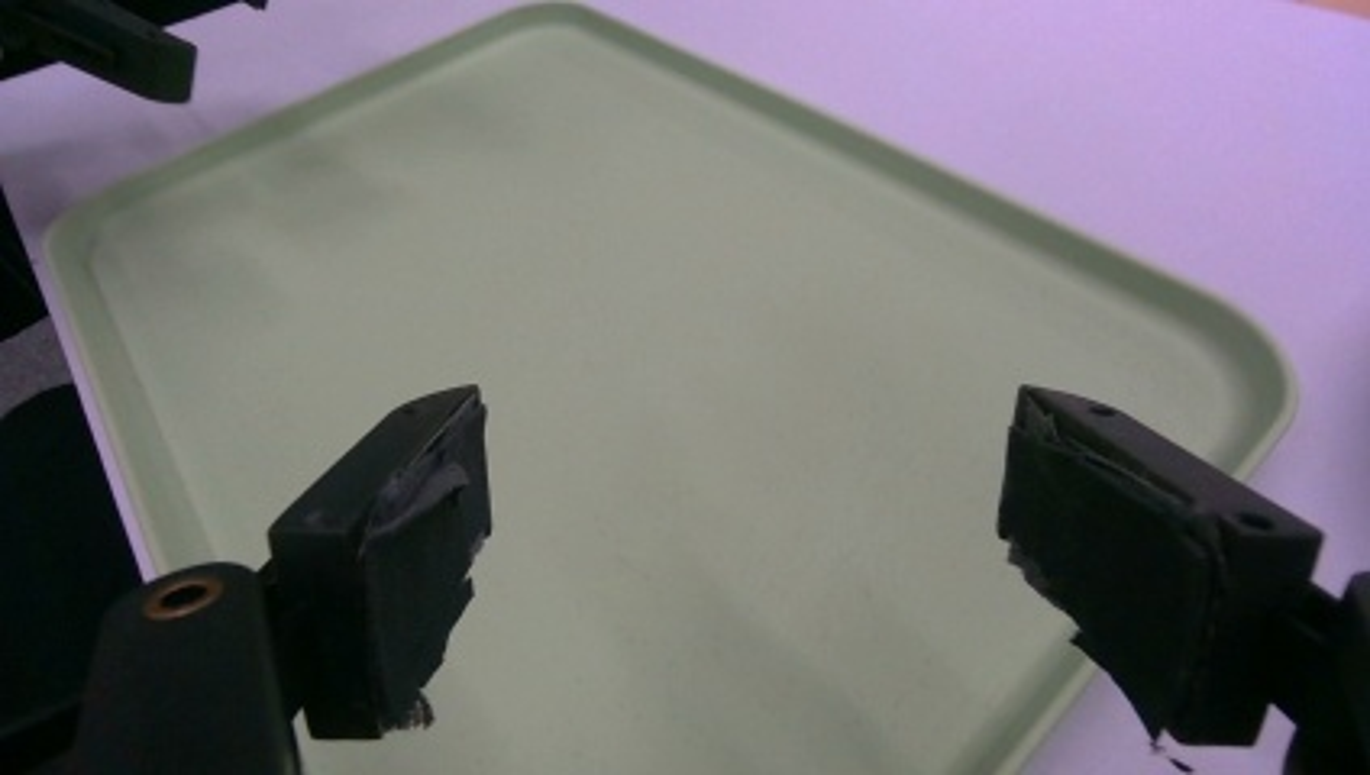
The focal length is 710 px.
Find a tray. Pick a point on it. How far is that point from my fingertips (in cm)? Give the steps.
Where the fingertips would meet: at (739, 427), depth ≈ 11.2 cm
Tray: at (647, 292), depth ≈ 24.9 cm
Ahead = object depth − fingertip depth = 24.9 − 11.2 = 13.7 cm
Right of the fingertips ≈ -2.2 cm
Down from the fingertips ≈ -4.0 cm
Straight-line distance = √(ahead² + right² + down²) = √(13.7² + (-2.2)² + (-4.0)²) = 14.4 cm
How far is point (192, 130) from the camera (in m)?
0.359
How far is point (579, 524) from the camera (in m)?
0.196
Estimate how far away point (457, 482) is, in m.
0.081
